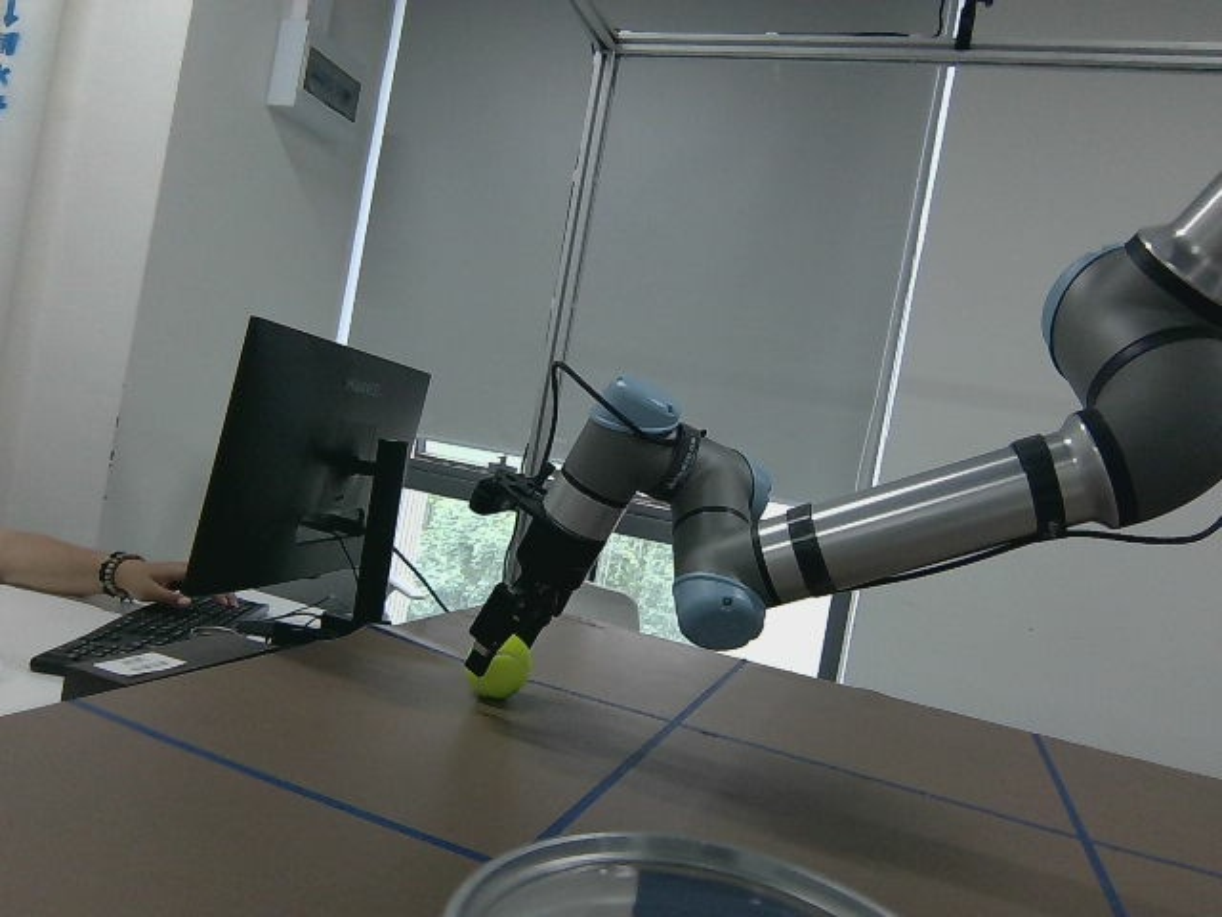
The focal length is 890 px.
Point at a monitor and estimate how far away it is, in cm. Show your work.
Location: (302, 495)
Opposite edges: (285, 584), (335, 345)
Size in pixels = √((335 − 285)² + (584 − 345)²) = 244 px
True size ≈ 31.3 cm
Depth = focal length × true size / size in pixels = 890 × 31.3 / 244 = 114.2 cm
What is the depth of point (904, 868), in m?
0.677
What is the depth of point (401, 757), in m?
0.714
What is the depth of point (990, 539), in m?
0.666
